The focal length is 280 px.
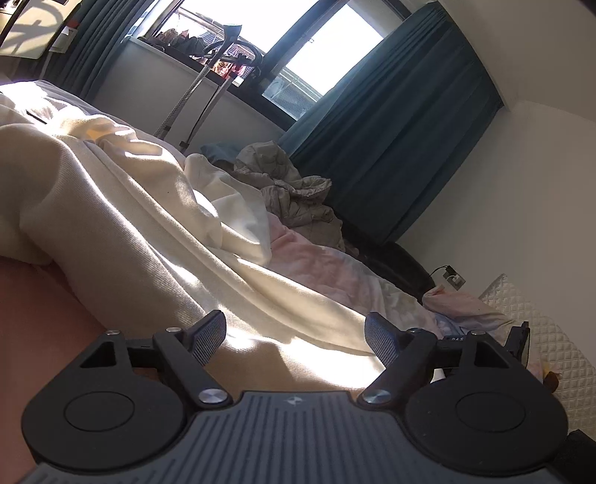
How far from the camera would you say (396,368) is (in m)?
0.073

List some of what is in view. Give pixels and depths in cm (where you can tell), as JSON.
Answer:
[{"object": "cream garment", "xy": [156, 238]}, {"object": "window", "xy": [267, 26]}, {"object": "grey crumpled jacket", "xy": [294, 193], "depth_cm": 129.4}]

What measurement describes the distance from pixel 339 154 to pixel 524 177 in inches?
52.93

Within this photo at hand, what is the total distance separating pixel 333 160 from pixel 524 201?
1.345 metres

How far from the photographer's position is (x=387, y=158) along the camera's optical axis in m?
1.782

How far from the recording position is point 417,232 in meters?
2.046

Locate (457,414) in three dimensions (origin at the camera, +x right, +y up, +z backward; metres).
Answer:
(0.037, -0.038, -0.047)

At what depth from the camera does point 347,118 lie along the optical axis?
1.577m

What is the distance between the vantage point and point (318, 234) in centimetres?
134.0

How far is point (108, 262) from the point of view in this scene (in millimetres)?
148

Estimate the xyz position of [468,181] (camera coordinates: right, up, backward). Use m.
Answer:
(1.339, 0.519, -1.803)

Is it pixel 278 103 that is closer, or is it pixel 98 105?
pixel 98 105

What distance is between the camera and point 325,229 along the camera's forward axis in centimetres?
137.3

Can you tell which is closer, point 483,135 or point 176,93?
point 176,93

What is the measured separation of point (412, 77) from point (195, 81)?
1385 mm

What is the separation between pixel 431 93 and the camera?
5.148 ft

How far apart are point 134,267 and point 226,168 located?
1.260 metres
